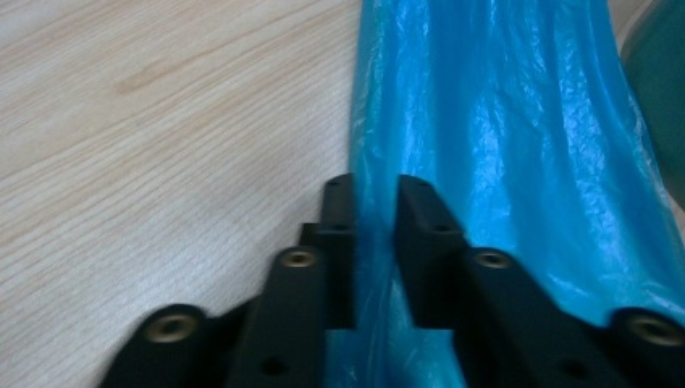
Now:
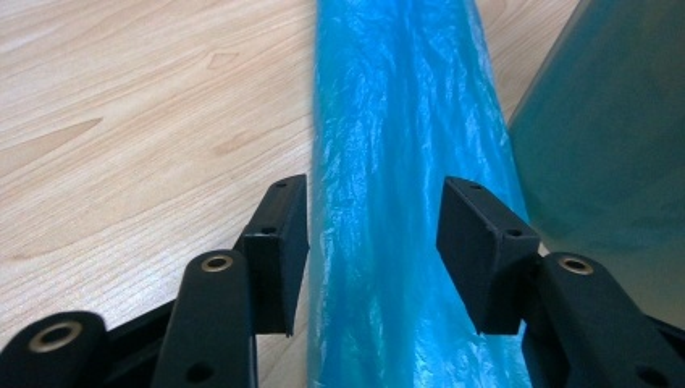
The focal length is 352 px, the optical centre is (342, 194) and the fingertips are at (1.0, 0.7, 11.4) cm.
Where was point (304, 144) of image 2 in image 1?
[242, 73]
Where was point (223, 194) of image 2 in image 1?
[125, 147]
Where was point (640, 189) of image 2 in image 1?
out of view
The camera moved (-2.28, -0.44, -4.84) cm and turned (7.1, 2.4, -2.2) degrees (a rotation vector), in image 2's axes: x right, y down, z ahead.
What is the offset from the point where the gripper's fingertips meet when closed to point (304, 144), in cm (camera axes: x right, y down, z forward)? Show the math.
Match in image 1: (242, 73)
Lens distortion: small
Without the rotation = (242, 73) rotated by (-7.1, -2.4, 2.2) degrees = (233, 115)
Disparity in x = 233 − 304 = -71 px
Pixels from centre = 233 − 342 = -109 px
Depth = (focal length × move right − pixels from centre × move ahead) ÷ disparity = (352 × (-2.28) − (-109) × (-4.84)) ÷ (-71) = (-802.56 − 527.56) ÷ (-71) = -1330.12 ÷ (-71) = 18.7 cm
Right of the camera = (x − centre x) × depth ÷ focal length = (304 − 342) × 18.7 ÷ 352 = -2.0 cm
Down from the camera = (y − centre y) × depth ÷ focal length = (144 − 194) × 18.7 ÷ 352 = -2.7 cm
From the fingertips = (right, down, depth) − fingertips = (-2.0, -2.7, 18.7) − (1.0, 0.7, 11.4) = (-3.0, -3.4, 7.3) cm
Between the fingers? no
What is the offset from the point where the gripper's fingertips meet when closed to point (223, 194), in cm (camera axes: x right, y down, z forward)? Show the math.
Match in image 1: (125, 147)
Lens distortion: small
Without the rotation = (125, 147) rotated by (-7.1, -2.4, 2.2) degrees = (108, 182)
Disparity in x = 108 − 223 = -115 px
Pixels from centre = 108 − 342 = -234 px
Depth = (focal length × move right − pixels from centre × move ahead) ÷ disparity = (352 × (-2.28) − (-234) × (-4.84)) ÷ (-115) = (-802.56 − 1132.56) ÷ (-115) = -1935.12 ÷ (-115) = 16.8 cm
Right of the camera = (x − centre x) × depth ÷ focal length = (223 − 342) × 16.8 ÷ 352 = -5.7 cm
Down from the camera = (y − centre y) × depth ÷ focal length = (194 − 194) × 16.8 ÷ 352 = 0.0 cm
From the fingertips = (right, down, depth) − fingertips = (-5.7, 0.0, 16.8) − (1.0, 0.7, 11.4) = (-6.7, -0.7, 5.4) cm
Between the fingers? no
